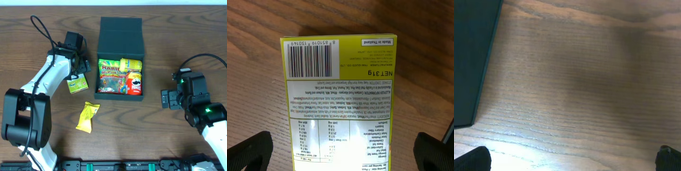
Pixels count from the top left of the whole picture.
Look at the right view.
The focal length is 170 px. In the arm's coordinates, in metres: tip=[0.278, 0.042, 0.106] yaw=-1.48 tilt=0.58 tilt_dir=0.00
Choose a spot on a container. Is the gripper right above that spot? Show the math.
Container: at (454, 64)
Spot straight below the gripper: (565, 138)
Gap right in the image: about -0.106 m
Gap up in the image: about 0.072 m
Image right, in the arm's axes = (cos(yaw), sin(yaw)) = (cos(-1.48), sin(-1.48)) = (0.091, -0.996)
Image up, in the arm's axes = (-sin(yaw), cos(yaw)) = (0.996, 0.091)
Move = gap right * image right + gap up * image up = -0.106 * (0.091, -0.996) + 0.072 * (0.996, 0.091) = (0.062, 0.112) m
New position = tip + move = (0.278, 0.042) + (0.062, 0.112) = (0.340, 0.154) m
Distance to move = sqrt(0.062^2 + 0.112^2) = 0.128 m
Lined up (within 0.02 m)? 0.128 >= 0.02, so no
